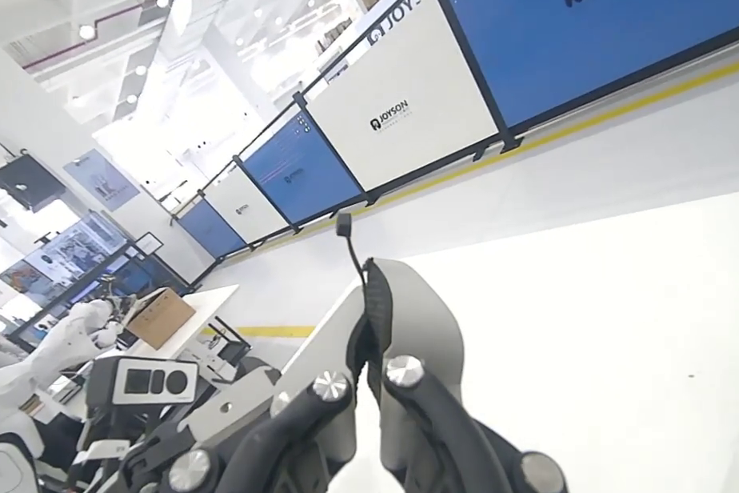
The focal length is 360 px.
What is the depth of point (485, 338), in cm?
41.9
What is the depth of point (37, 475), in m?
1.380
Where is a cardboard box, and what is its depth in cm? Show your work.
Location: (162, 311)
Endpoints: (137, 336), (178, 295)
Span in pixels = sqrt((178 - 137)^2 + (336 - 295)^2) = 58 px
Physical span: about 23.0 cm
Depth = focal length * physical span / span in pixels = 360 * 23.0 / 58 = 142.8 cm
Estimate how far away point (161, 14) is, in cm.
461.3
